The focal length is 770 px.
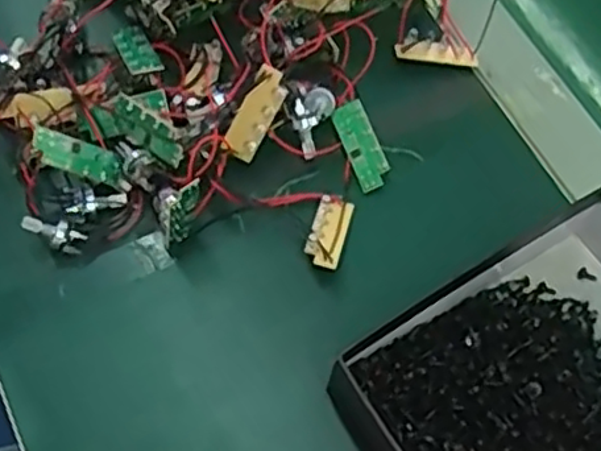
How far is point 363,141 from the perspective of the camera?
40.7 cm

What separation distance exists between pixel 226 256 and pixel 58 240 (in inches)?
3.22

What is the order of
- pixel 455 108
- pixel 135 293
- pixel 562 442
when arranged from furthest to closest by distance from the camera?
1. pixel 455 108
2. pixel 135 293
3. pixel 562 442

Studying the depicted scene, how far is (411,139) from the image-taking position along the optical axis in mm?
417

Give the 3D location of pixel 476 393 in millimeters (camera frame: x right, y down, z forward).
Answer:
(80, 76, 349)

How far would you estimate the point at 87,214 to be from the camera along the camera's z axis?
0.379 meters

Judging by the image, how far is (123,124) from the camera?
38.1cm

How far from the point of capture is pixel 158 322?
36.7 cm

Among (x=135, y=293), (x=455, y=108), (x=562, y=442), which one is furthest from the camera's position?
(x=455, y=108)

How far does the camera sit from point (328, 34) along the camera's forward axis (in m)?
0.417

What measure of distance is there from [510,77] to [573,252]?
0.368 ft

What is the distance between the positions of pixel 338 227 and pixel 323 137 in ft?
0.167

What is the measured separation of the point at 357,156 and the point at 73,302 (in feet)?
0.534

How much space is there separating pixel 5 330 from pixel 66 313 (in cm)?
2.9

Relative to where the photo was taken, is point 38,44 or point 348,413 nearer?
point 348,413

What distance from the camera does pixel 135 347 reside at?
363 mm

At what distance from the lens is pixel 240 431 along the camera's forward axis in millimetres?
351

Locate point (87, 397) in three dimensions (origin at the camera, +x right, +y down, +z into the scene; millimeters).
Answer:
(-100, 81, 356)

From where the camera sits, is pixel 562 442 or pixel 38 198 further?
pixel 38 198

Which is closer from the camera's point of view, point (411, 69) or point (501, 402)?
point (501, 402)

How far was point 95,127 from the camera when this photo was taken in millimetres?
389

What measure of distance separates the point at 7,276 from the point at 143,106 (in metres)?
0.107

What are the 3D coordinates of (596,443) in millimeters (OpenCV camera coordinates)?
(131, 97, 343)
